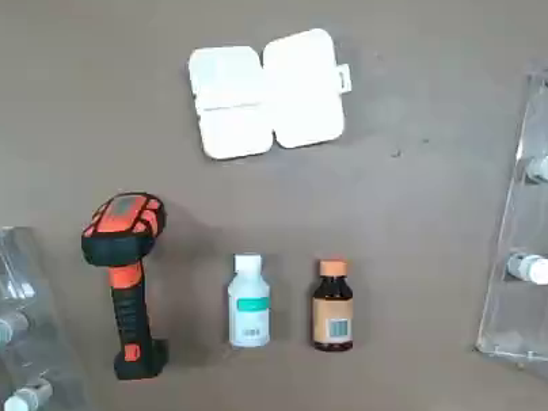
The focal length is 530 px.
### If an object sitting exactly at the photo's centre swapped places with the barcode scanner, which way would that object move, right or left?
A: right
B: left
B

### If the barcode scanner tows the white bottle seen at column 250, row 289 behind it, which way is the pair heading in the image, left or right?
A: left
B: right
A

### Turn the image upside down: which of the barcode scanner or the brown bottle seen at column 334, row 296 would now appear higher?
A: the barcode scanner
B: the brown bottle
B

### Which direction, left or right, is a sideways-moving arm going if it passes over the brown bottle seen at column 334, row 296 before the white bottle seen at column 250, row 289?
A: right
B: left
B

